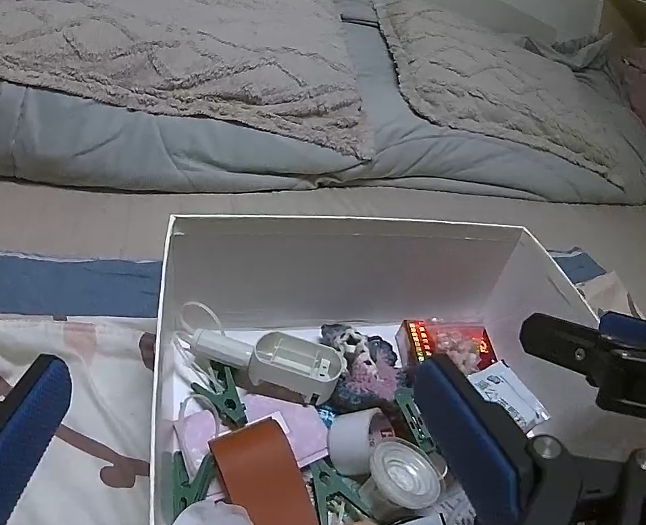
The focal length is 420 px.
Which would the camera see as farther away: point (111, 330) or point (98, 230)? point (98, 230)
Which would the camera see as farther away: point (75, 82) or point (450, 32)? point (450, 32)
Which would the camera see as farther away: point (495, 318) or point (270, 407)? point (495, 318)
what's the real distance point (495, 318) to point (98, 230)
Answer in cm. Digits only. 44.3
How far is point (450, 32) from point (270, 407) in cm? Digits only. 83.5
Distance from camera to point (305, 388): does it exceed 60 centimetres? no
Calculate the distance from point (75, 82) to point (305, 388). Answer in cm. Digits only. 48.2
